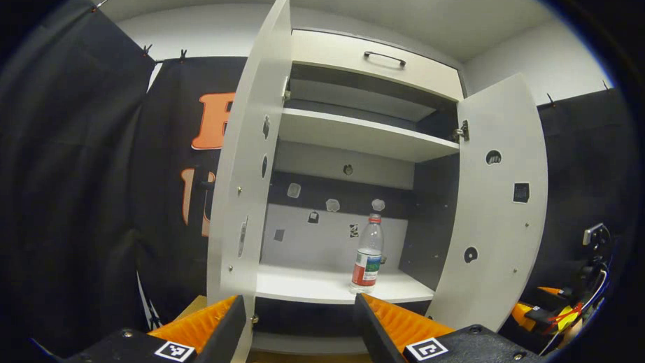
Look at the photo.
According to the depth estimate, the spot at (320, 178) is 0.733 metres from the camera.
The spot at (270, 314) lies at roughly 0.570 metres from the camera.
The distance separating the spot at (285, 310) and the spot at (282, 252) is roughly 0.227 metres.
